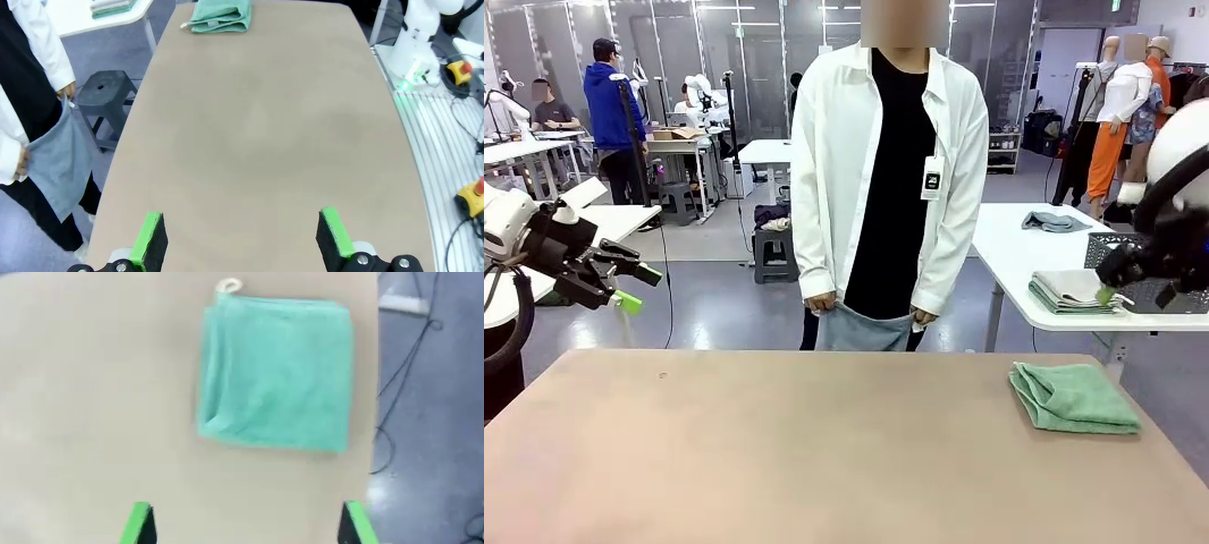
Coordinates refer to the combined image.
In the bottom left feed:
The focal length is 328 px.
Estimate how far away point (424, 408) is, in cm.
121.6
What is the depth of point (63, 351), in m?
0.434
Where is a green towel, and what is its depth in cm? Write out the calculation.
Pixel: (274, 374)
Endpoints: (201, 359), (354, 372)
Apparent size = √((354 - 201)² + (372 - 359)²) = 154 px
Physical size ≈ 18.1 cm
Depth = focal length · physical size / apparent size = 328 · 18.1 / 154 = 38.6 cm
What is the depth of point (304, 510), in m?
0.404
